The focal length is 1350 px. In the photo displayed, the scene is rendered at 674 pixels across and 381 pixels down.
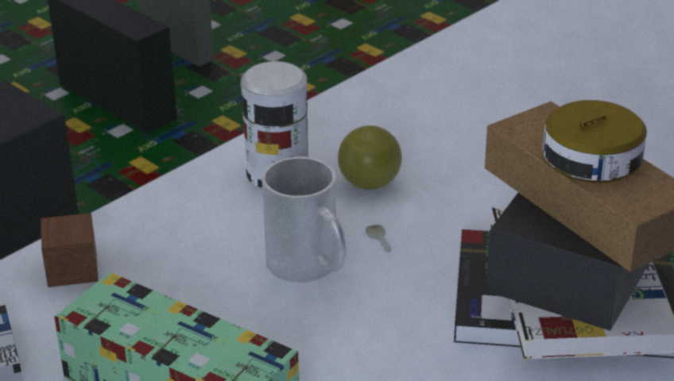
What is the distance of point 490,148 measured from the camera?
1.215 meters

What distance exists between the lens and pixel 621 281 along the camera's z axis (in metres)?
1.137

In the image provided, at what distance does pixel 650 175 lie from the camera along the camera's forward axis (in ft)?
3.736

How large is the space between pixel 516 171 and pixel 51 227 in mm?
438

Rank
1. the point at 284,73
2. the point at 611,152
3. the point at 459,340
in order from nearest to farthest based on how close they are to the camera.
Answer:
the point at 611,152, the point at 459,340, the point at 284,73

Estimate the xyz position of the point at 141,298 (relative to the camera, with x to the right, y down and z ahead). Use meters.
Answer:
(-0.167, 0.092, 1.149)

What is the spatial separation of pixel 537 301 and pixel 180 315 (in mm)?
308

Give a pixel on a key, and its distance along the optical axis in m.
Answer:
[378,235], 1.334 m

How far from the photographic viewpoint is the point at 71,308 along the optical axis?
1138 mm

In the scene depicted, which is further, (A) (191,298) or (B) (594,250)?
(A) (191,298)

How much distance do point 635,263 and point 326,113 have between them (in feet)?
1.708

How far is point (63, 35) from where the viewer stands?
3.358m

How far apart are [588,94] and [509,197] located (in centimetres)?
23.8

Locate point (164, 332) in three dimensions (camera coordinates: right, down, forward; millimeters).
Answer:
(-142, 117, 1111)

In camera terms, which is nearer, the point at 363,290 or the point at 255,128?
the point at 363,290

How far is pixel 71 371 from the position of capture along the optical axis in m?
1.159

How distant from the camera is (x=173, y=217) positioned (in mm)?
1367

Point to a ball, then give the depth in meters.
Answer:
(369,157), 1.361 meters

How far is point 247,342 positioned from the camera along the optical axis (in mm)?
1101
